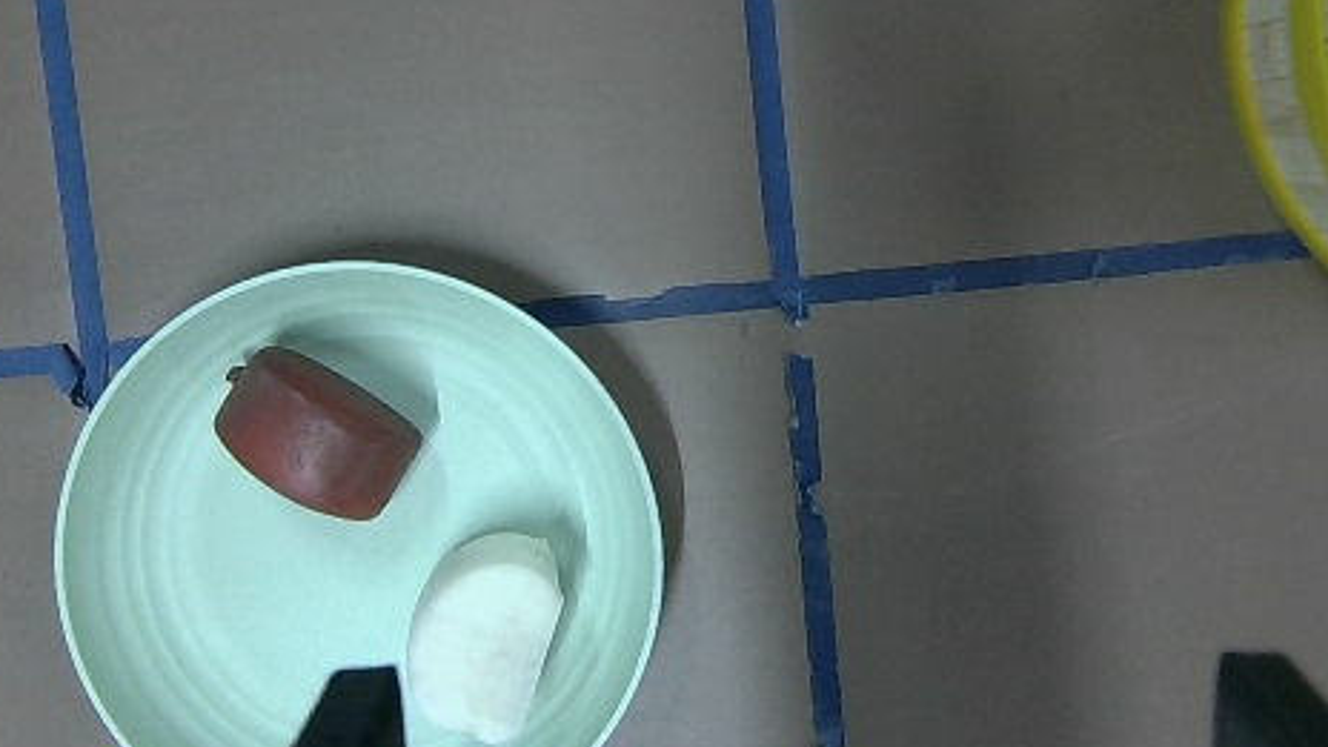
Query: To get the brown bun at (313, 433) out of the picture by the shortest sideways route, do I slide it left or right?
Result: left
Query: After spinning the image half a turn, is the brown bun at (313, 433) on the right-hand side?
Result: yes
